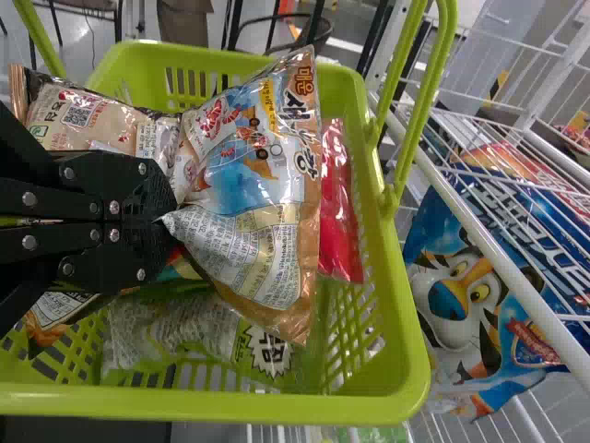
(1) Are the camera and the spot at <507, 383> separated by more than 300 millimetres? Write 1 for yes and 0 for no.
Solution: 1
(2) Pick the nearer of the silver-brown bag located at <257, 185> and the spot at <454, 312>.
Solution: The silver-brown bag located at <257, 185>
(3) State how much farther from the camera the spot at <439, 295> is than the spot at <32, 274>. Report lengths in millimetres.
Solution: Around 328 millimetres
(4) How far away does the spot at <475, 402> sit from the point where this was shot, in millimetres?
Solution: Around 421 millimetres
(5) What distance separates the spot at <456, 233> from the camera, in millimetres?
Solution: Around 444 millimetres
